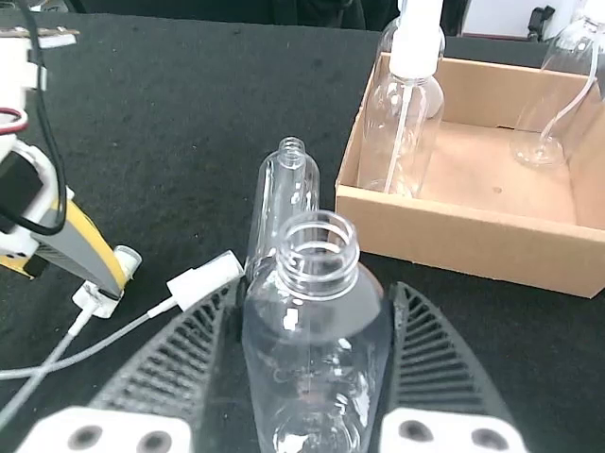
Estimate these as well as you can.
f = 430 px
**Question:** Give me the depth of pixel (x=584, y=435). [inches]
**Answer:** 7.9 in

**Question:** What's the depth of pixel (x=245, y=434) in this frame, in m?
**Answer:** 0.205 m

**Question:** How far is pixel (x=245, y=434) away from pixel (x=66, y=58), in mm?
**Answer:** 414 mm

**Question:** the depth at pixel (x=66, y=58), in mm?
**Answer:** 440 mm

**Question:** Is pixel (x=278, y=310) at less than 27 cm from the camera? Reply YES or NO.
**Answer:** YES

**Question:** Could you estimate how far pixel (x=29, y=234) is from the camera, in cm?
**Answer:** 19.4 cm

